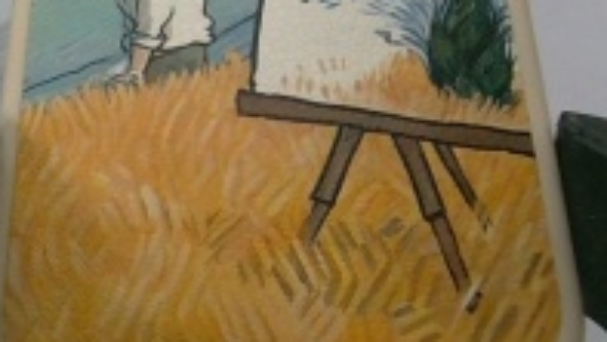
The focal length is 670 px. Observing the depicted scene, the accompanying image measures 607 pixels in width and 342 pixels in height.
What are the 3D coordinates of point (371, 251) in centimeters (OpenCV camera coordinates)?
(0.8, 0.9, 8.3)

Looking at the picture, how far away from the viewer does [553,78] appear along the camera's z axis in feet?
0.795

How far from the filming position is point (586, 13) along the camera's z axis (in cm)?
26.1

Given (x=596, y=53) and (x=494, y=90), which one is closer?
(x=494, y=90)

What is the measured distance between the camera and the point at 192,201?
0.082 metres

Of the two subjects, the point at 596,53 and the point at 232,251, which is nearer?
the point at 232,251

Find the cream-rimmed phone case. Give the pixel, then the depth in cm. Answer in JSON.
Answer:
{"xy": [285, 87], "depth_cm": 8.6}

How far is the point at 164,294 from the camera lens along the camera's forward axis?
3.14 inches

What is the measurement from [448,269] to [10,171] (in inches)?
2.15

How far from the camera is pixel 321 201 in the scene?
84 mm

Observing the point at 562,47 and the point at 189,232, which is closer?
the point at 189,232

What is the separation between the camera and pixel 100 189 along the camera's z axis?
8.1 cm

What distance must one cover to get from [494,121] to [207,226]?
38 millimetres

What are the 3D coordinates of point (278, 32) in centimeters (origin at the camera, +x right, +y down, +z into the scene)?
(-0.3, -1.8, 8.7)

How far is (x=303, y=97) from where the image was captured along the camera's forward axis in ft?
0.281

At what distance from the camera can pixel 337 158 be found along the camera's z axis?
85mm

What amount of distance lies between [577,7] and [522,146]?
20.1cm
